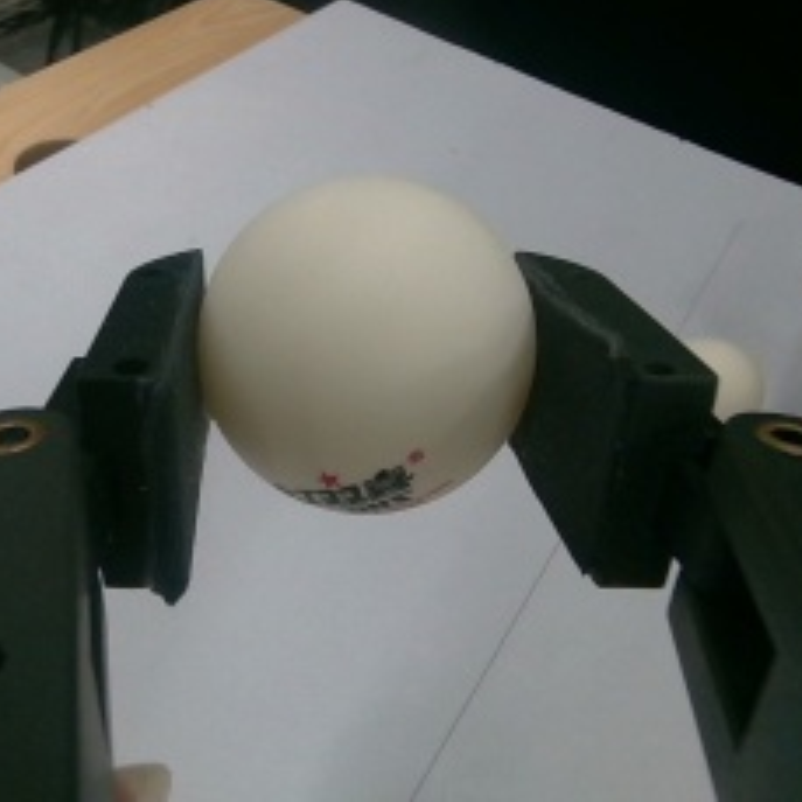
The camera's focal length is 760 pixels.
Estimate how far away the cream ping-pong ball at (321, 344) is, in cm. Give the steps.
Actual size: about 4.3 cm
Opposite edges: (201, 344), (534, 344)
Size in the image = 534 - 201 = 333 px
Distance from the camera = focal length * actual size / size in the image = 760 * 4.3 / 333 = 9.8 cm
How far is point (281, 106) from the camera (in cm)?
43.8
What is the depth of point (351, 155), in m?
0.414
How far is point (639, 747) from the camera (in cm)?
22.5
